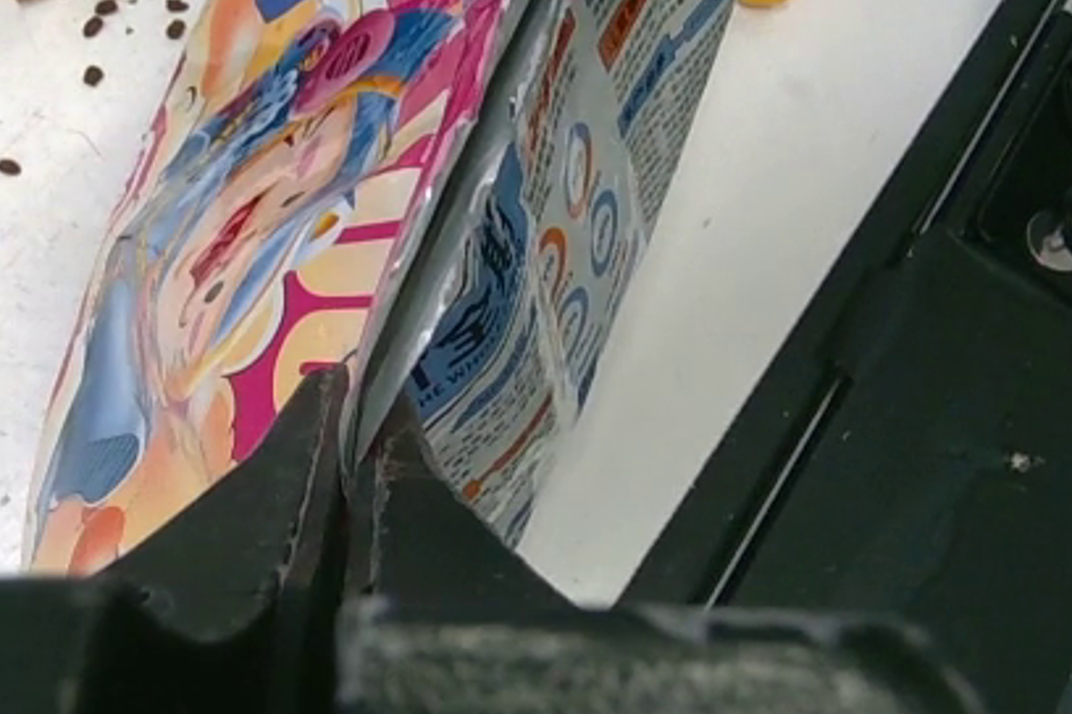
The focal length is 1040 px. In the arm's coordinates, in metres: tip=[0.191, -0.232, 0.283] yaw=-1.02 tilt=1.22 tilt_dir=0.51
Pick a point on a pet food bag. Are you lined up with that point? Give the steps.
Pet food bag: at (342, 66)
Spot straight below the gripper: (359, 400)
Error right in the picture ≈ -0.001 m
Error up in the picture ≈ 0.096 m
Picture right, in the arm's axes = (cos(yaw), sin(yaw)) = (cos(-1.02), sin(-1.02)) = (0.523, -0.852)
Picture up, in the arm's axes = (-sin(yaw), cos(yaw)) = (0.852, 0.523)
Move = error right × picture right + error up × picture up = -0.001 × (0.523, -0.852) + 0.096 × (0.852, 0.523) = (0.081, 0.051) m
Target = tip + move = (0.191, -0.232) + (0.081, 0.051) = (0.272, -0.181) m
Length of the move = √(0.081² + 0.051²) = 0.096 m
Lined up (within 0.02 m)? 0.096 ≥ 0.02, so no
